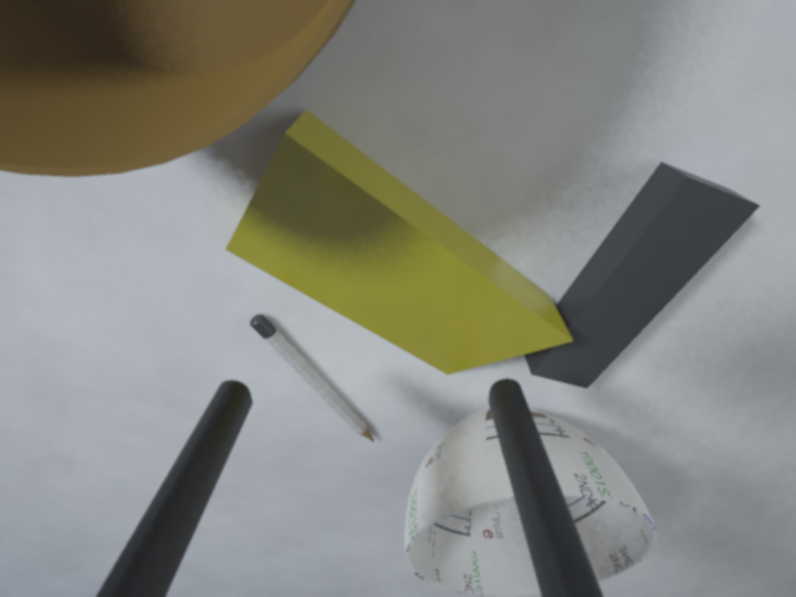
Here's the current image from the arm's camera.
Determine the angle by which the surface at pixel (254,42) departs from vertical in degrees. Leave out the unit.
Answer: 90
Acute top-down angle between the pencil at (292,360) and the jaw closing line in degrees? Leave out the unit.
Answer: 63
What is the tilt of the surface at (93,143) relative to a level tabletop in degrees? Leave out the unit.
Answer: 87
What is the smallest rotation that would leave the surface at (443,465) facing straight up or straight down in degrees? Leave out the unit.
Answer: 78
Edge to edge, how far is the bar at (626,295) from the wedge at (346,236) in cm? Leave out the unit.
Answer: 0.6
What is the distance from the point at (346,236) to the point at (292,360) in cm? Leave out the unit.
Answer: 7.8
